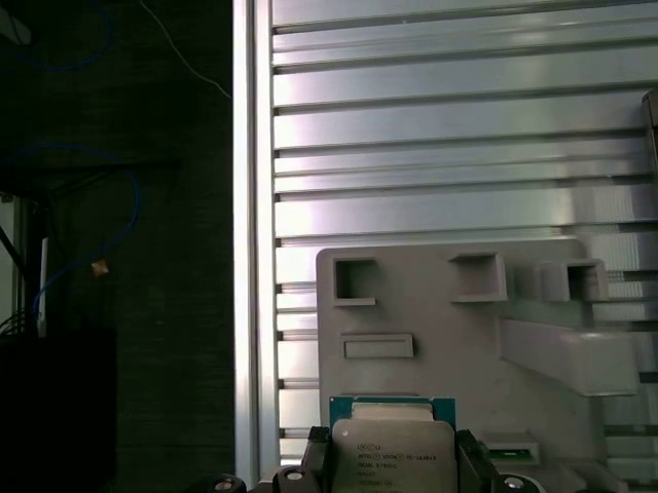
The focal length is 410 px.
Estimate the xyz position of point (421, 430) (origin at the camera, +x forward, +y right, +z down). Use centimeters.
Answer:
(12.6, 2.8, 5.6)

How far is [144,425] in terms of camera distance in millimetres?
1159

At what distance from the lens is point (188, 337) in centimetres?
117.9

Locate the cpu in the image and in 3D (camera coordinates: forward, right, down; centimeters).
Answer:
[392, 456], at (12.5, 1.9, 6.3)

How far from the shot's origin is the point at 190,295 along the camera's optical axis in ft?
3.92

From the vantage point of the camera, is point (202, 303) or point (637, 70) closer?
point (637, 70)

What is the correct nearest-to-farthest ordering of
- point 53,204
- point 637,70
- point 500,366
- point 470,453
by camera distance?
point 470,453 < point 500,366 < point 637,70 < point 53,204

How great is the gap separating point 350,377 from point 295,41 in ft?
0.98

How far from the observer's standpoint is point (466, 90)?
349 mm

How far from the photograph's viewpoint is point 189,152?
4.094 ft

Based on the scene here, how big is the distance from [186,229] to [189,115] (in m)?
0.36

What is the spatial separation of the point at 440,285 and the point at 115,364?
45.81 inches

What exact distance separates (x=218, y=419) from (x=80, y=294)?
566 millimetres

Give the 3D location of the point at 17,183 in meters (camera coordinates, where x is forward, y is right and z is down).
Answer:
(1.142, -0.887, -0.194)

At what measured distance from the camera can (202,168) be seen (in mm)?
1237

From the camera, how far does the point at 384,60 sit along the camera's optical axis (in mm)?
359

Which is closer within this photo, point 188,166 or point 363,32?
point 363,32

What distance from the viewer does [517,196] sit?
0.34 m
